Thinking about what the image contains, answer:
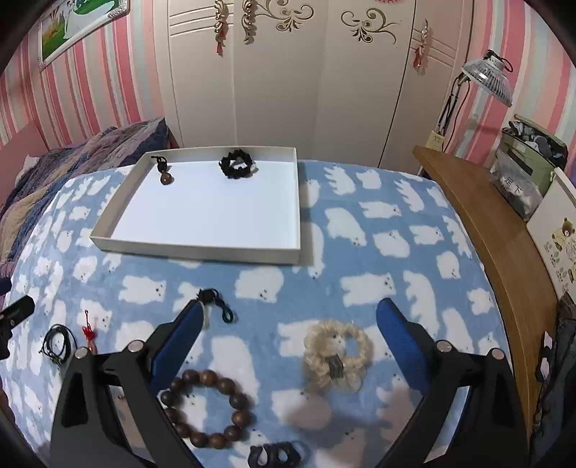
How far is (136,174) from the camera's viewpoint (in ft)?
1.190

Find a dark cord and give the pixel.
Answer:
(209, 295)

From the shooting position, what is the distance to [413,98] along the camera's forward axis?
843 mm

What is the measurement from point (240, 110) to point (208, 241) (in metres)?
0.911

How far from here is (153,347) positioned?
65mm

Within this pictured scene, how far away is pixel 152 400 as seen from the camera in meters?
0.040

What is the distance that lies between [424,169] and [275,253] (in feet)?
1.795

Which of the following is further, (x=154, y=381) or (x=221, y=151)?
(x=221, y=151)

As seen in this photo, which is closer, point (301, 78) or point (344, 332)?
point (344, 332)

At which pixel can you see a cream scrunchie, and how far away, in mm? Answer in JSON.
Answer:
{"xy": [337, 355], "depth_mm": 204}

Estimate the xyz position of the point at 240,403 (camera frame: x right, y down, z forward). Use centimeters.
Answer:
(-4.6, 16.1, 16.6)

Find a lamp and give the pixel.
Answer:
(486, 77)

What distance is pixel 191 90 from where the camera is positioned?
834 millimetres

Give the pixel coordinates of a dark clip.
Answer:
(275,454)

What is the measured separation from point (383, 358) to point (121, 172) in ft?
1.997

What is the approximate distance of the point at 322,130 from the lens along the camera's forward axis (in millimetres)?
1048

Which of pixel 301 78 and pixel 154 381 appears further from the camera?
pixel 301 78

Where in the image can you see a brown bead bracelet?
(209, 407)

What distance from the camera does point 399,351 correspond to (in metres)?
0.080

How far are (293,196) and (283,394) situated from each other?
29.0cm

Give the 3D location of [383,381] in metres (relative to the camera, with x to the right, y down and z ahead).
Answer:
(0.106, 0.162, 0.192)

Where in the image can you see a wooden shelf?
(497, 245)

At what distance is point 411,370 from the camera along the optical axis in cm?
6.7
